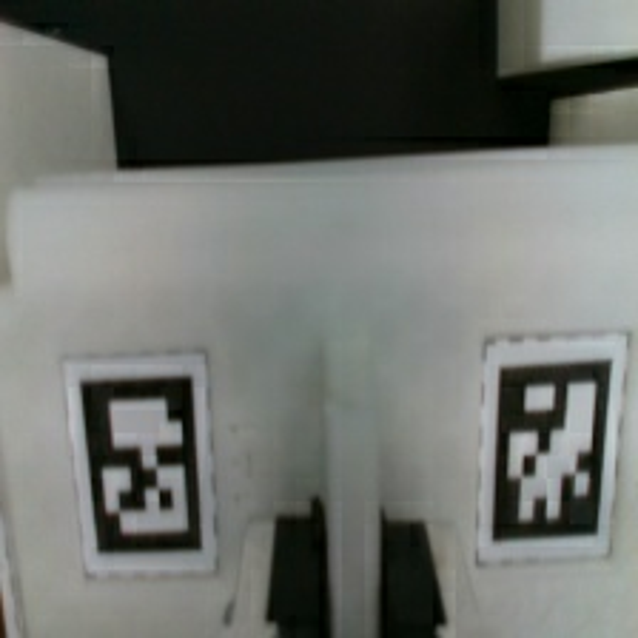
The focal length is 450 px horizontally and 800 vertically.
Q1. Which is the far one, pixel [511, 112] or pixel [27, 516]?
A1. pixel [511, 112]

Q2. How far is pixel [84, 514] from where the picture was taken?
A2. about 83 millimetres

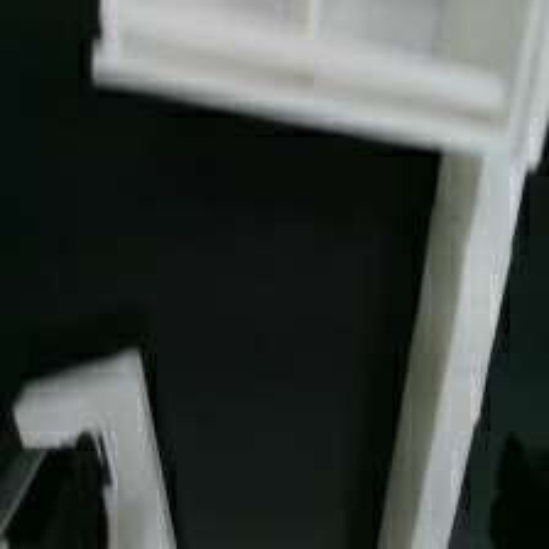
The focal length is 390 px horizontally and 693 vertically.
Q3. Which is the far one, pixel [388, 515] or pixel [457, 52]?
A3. pixel [388, 515]

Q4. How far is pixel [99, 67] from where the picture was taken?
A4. about 161 millimetres

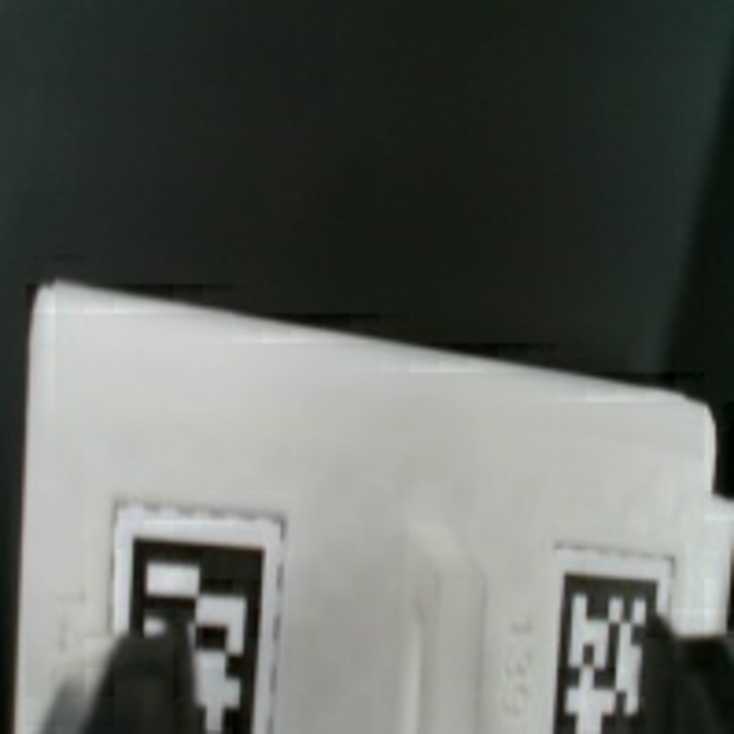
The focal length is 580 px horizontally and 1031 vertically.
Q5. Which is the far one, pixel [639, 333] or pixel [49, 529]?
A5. pixel [639, 333]

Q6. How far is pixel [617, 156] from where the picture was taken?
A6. about 116 millimetres

